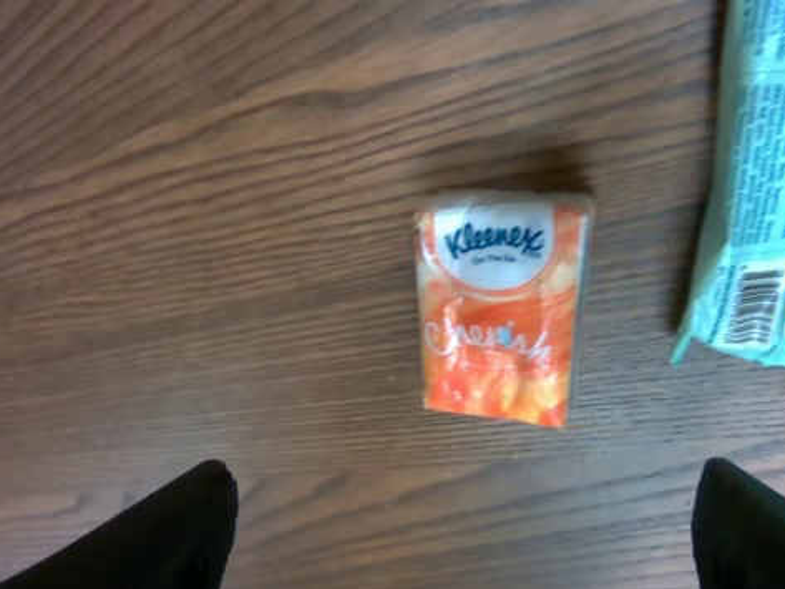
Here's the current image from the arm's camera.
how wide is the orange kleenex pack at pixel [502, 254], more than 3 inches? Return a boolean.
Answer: False
